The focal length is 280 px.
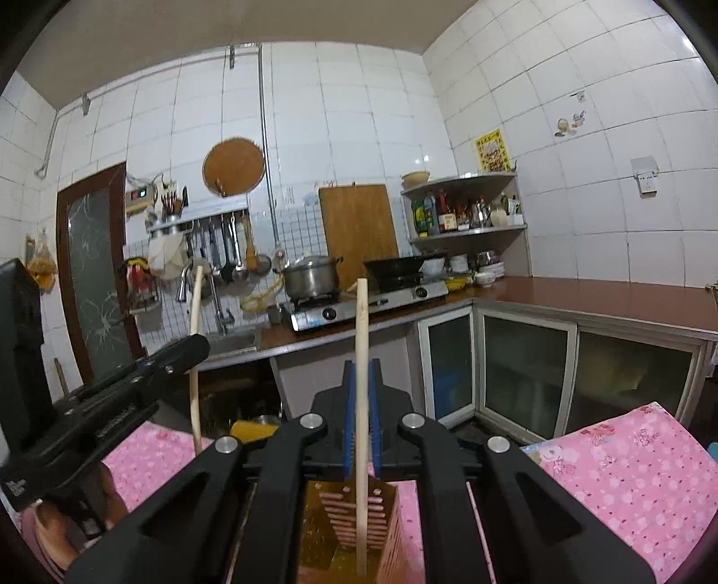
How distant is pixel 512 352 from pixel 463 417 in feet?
1.512

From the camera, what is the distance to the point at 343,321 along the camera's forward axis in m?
1.102

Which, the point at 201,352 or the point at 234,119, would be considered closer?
the point at 201,352

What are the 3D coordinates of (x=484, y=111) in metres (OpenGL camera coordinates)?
(0.824, 1.212, -1.393)

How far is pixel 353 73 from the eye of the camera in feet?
4.950

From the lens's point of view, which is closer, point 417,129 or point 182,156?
point 182,156

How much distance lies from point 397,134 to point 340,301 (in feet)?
4.220

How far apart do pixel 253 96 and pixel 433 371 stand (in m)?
1.881

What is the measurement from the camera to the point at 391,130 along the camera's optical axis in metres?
1.639

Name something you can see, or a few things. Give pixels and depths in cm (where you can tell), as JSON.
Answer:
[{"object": "pink flowered cloth", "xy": [628, 485]}, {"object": "thin wooden stick", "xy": [361, 324], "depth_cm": 13.9}]

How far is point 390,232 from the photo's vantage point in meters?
1.654

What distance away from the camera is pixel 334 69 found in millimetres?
1461

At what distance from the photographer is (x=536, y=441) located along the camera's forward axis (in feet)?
2.960

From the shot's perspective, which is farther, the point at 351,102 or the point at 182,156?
the point at 351,102

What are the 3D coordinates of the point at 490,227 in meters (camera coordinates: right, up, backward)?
(0.729, 0.376, -1.390)

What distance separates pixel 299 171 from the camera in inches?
57.57

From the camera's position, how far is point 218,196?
4.313 ft

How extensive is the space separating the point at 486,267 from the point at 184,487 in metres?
1.739
